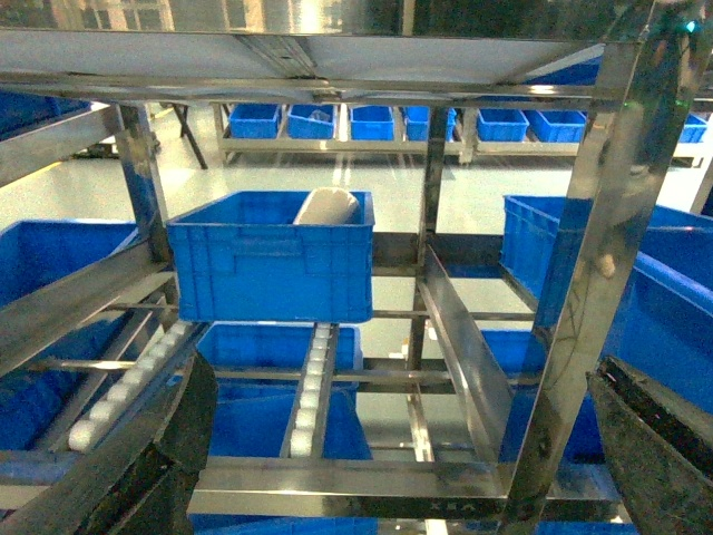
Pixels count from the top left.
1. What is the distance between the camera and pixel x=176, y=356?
67.3 cm
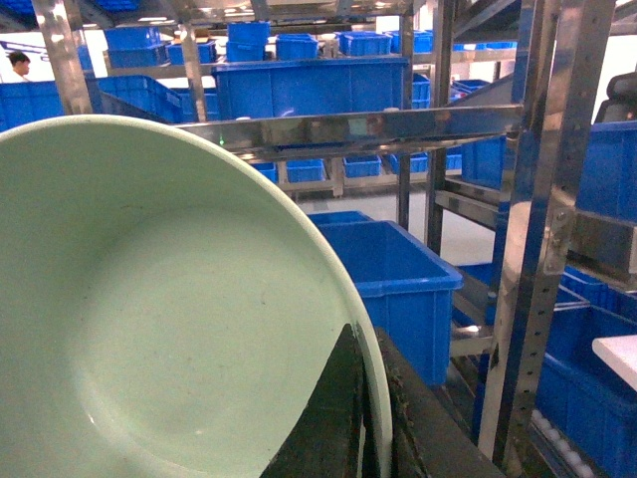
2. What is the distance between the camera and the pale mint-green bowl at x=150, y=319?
12.4 cm
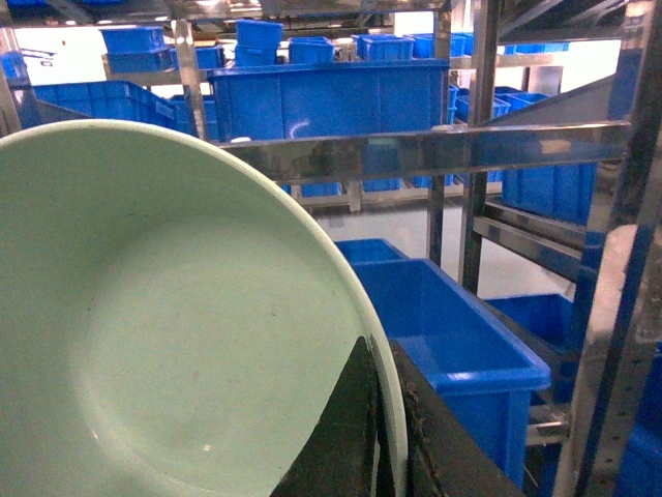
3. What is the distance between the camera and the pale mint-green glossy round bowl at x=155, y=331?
12.4 cm
